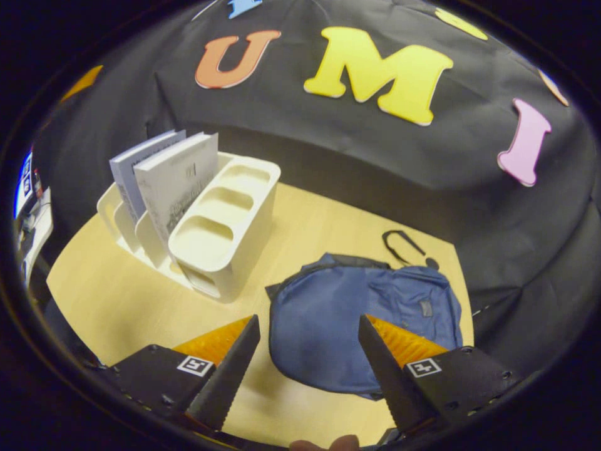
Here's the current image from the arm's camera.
- nearer item, the spot at <439, 209> vs the spot at <435, 273>: The spot at <435, 273>
- true distance the spot at <300, 234> to the spot at <352, 138>: 14.1 inches
- the spot at <413, 188> depth from viewpoint: 22.2 inches
